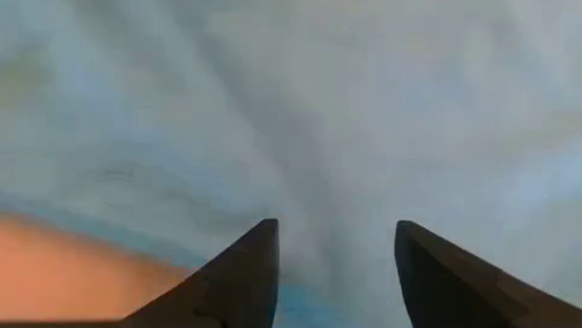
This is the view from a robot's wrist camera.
Operator: Given 310 mm, is the point at <516, 271> nearer the camera than that?
Robot: Yes
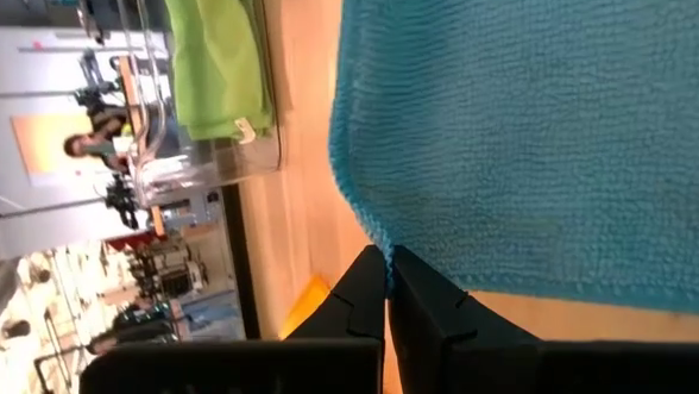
Operator: Given 200 mm, is the point at <618, 333> nearer the camera than that?
Robot: Yes
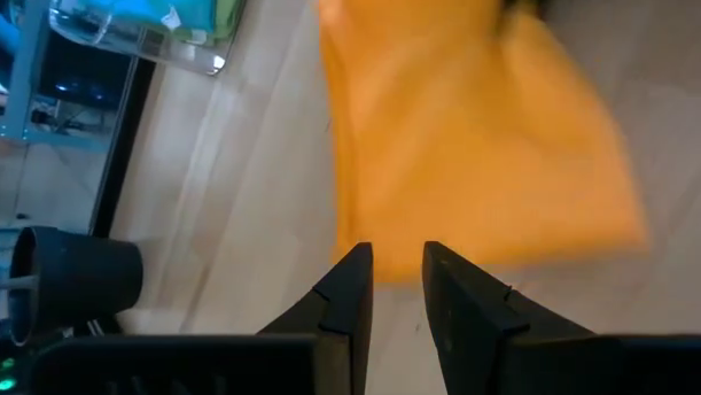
Operator: Given 1000 mm, is the point at <107, 118> nearer the camera than that?
Robot: No
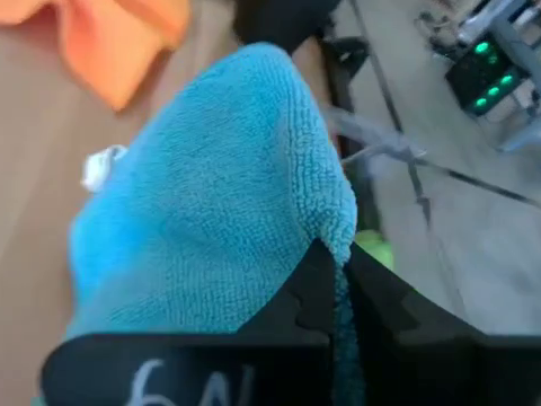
Operator: Given 5000 mm, is the point at <482, 24> nearer the camera than that?
Robot: Yes
